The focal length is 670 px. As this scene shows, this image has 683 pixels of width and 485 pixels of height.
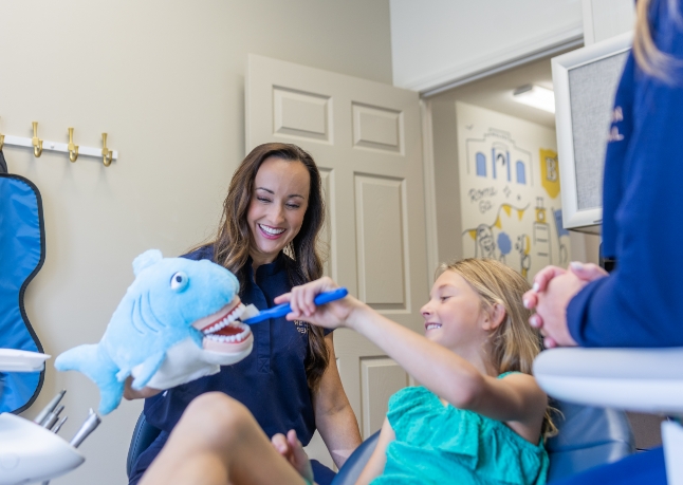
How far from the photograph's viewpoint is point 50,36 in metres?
2.29

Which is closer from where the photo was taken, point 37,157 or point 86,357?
point 86,357

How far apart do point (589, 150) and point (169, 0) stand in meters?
1.66

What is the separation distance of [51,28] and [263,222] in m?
1.25

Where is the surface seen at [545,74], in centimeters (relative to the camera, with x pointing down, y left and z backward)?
(-95, -116, -380)

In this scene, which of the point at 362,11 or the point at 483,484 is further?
the point at 362,11

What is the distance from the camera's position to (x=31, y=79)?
2.23m

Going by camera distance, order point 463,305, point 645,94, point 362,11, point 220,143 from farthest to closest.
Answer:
point 362,11
point 220,143
point 463,305
point 645,94

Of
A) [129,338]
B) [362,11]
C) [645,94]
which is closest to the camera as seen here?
[645,94]

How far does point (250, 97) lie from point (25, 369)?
69.5 inches

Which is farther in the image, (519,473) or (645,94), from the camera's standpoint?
(519,473)

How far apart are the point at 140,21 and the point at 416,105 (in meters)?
1.28

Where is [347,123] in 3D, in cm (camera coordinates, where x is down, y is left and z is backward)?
(-51, -2, -286)

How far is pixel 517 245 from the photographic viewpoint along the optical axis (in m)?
4.26

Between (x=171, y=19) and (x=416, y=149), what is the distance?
1213 millimetres

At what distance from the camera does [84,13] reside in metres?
2.38

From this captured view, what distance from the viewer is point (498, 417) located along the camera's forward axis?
41.9 inches

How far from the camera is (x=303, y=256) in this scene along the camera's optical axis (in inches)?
68.9

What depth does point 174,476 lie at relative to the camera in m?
0.91

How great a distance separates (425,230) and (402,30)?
3.27 feet

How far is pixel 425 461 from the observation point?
114 centimetres

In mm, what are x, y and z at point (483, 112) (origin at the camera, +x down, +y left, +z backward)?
(-814, -890, -4191)

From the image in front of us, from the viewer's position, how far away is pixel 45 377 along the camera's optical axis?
85.1 inches
